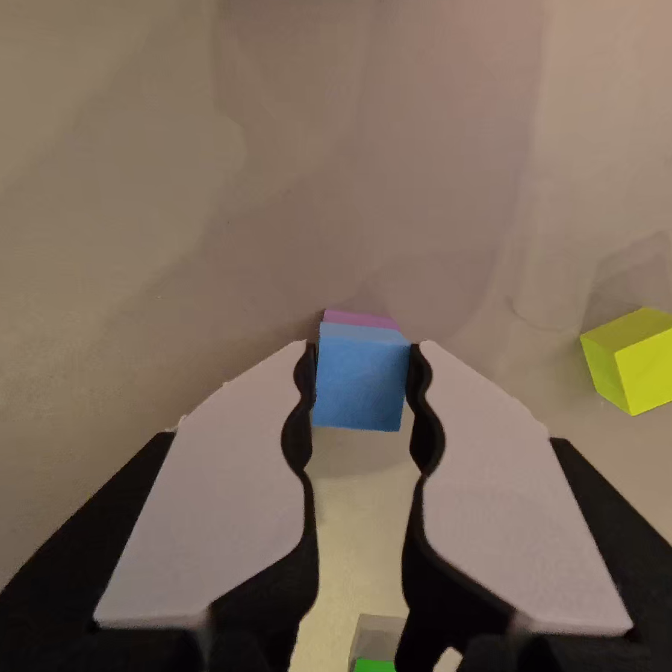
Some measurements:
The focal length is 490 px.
[INFO] depth reading for point (x=188, y=533): 0.071 meters
[INFO] distance camera to point (x=541, y=457): 0.085 meters
[INFO] measured distance point (x=188, y=533) to point (x=627, y=97): 0.181 meters
[INFO] point (x=479, y=447) distance from lens: 0.087 meters
[INFO] depth at point (x=264, y=23): 0.159 meters
[INFO] estimated depth of point (x=623, y=297): 0.175 meters
